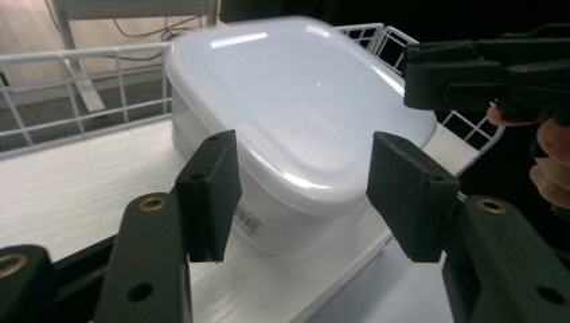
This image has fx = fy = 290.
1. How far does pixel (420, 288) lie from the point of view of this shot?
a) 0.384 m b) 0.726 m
a) 0.384 m
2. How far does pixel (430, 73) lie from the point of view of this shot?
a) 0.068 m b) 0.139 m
b) 0.139 m
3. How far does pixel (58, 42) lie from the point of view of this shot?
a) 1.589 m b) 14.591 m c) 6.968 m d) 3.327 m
a) 1.589 m
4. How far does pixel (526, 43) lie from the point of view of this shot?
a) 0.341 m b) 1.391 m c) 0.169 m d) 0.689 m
c) 0.169 m
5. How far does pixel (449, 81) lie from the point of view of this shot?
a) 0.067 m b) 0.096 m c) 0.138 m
c) 0.138 m
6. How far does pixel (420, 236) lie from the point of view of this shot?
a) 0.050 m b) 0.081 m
b) 0.081 m
